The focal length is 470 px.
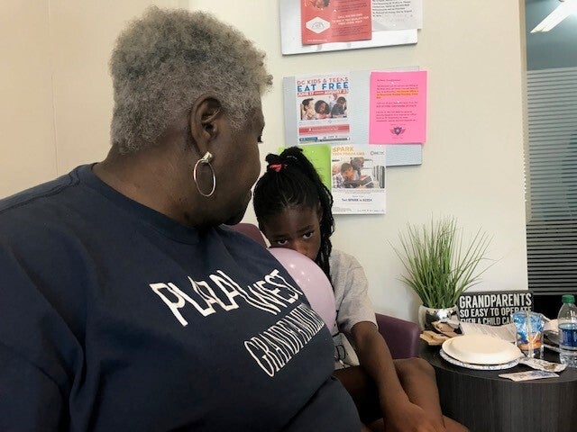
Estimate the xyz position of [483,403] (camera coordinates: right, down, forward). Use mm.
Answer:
(594, 572, 1441)

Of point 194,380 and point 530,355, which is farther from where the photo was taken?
point 530,355

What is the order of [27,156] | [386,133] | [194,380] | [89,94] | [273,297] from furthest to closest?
1. [386,133]
2. [89,94]
3. [27,156]
4. [273,297]
5. [194,380]

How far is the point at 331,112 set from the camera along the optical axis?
202 centimetres

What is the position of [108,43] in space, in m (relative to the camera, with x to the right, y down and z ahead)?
(-0.56, -0.54, 1.48)

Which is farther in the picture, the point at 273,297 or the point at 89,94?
the point at 89,94

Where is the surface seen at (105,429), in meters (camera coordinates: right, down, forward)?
(-0.20, 0.24, 0.53)

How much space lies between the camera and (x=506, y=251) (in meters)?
1.99

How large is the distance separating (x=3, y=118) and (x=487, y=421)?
1555 millimetres

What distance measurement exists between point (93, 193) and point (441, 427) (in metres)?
0.78

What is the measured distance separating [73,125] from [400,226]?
1325 millimetres

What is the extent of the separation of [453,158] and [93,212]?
166cm

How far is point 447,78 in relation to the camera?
1.97 metres

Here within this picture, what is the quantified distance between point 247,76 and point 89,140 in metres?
0.80

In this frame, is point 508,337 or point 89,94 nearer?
point 89,94

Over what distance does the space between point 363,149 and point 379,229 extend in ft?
1.15

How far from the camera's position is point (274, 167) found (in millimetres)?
1555

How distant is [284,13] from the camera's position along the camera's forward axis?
202 cm

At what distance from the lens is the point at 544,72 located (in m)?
2.13

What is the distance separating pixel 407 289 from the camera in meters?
2.04

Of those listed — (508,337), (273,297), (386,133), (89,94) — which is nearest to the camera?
(273,297)

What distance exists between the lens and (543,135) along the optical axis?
2.16 m

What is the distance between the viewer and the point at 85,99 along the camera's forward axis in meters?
1.37
